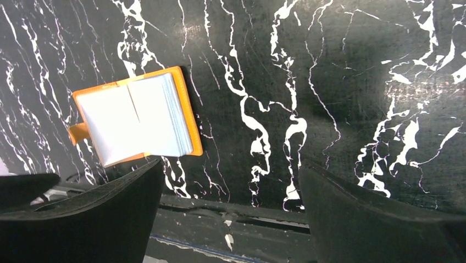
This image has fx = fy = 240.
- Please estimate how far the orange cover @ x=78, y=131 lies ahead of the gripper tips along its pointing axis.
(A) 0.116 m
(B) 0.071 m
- A
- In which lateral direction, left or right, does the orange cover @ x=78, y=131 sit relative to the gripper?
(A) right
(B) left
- B
